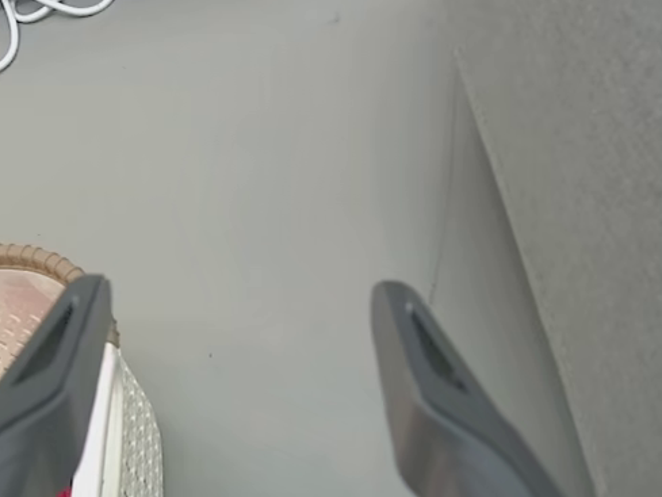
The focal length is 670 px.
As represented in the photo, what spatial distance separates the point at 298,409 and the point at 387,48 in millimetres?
322

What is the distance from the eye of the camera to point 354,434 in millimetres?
401

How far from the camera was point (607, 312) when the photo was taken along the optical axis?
22.0 centimetres

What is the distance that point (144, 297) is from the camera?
1.527 ft

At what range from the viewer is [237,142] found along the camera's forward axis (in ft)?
1.751

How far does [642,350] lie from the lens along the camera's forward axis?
0.199 meters

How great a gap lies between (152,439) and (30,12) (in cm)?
51.7

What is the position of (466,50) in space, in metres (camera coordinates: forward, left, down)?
(0.356, -0.069, -0.103)

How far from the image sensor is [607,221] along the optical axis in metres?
0.211

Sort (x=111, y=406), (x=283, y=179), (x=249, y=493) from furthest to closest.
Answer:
1. (x=283, y=179)
2. (x=249, y=493)
3. (x=111, y=406)

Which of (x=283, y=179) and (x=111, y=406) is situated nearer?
(x=111, y=406)

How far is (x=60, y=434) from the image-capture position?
7.8cm

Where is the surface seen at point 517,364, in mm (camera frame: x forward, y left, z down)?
(412, -111, 70)

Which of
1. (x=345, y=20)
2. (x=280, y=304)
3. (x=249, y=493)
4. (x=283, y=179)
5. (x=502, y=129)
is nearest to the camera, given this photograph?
(x=502, y=129)

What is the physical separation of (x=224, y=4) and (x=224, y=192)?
0.227 m

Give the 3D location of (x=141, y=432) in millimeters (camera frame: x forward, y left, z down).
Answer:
(301, 89, 87)

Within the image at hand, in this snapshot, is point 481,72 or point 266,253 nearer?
point 481,72

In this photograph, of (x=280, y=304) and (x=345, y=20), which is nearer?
(x=280, y=304)

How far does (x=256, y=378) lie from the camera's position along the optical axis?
425 mm

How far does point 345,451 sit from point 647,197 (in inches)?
10.28

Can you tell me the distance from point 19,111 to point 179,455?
0.371 metres

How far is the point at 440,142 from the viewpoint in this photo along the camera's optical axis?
0.513 metres

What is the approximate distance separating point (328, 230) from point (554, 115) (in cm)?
25.3
